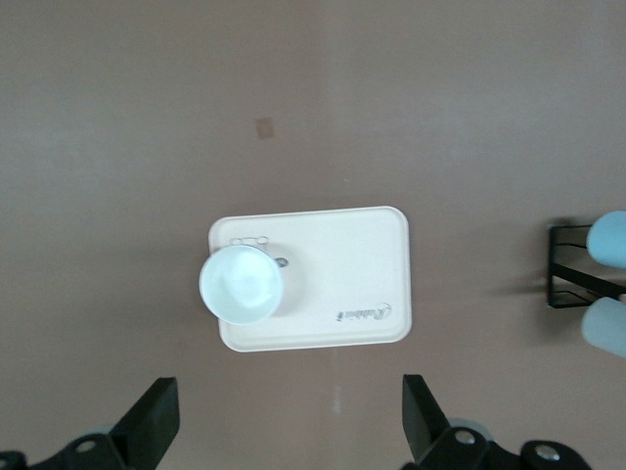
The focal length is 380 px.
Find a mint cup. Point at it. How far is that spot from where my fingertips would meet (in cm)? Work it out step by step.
Where the fingertips would meet: pixel (292, 382), depth ≈ 16.4 cm
Mint cup: pixel (242, 286), depth ≈ 58.9 cm
Forward = object depth - fingertip depth = 58.9 - 16.4 = 42.5 cm
Right of the fingertips ≈ -10.4 cm
Down from the fingertips ≈ 1.1 cm
Total distance = √(forward² + right² + down²) = √(42.5² + (-10.4)² + 1.1²) = 43.8 cm
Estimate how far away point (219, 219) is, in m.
0.590
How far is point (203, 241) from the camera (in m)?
0.596
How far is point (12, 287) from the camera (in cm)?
60.9
